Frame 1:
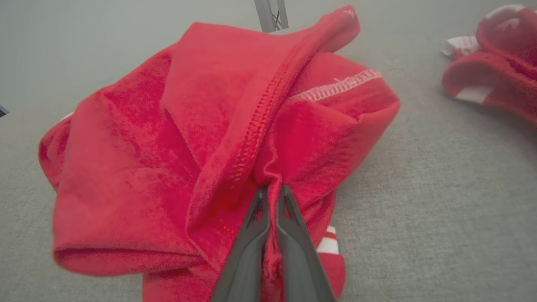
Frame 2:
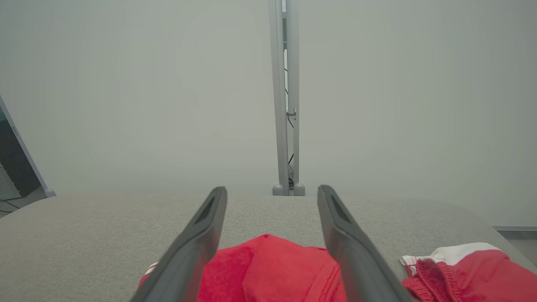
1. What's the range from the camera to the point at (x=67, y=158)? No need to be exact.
approx. 860 millimetres
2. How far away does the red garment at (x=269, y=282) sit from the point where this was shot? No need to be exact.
approx. 206 millimetres
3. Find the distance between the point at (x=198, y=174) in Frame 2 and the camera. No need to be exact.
approx. 824 millimetres
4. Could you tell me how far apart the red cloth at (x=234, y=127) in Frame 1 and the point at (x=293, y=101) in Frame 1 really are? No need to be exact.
approx. 28 millimetres
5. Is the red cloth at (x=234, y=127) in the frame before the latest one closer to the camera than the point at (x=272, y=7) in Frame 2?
yes
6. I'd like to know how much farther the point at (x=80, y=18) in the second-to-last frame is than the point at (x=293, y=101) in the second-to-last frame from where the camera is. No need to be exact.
approx. 512 millimetres
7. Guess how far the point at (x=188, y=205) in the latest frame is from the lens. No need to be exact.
approx. 482 millimetres
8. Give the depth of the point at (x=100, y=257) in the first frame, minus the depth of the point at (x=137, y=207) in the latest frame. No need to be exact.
-392 millimetres
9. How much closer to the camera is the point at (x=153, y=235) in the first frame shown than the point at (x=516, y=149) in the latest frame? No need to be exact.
558 millimetres
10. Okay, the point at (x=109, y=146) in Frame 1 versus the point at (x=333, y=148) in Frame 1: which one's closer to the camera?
the point at (x=333, y=148) in Frame 1
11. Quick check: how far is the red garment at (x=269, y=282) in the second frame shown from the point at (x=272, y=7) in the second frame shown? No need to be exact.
approx. 656 millimetres
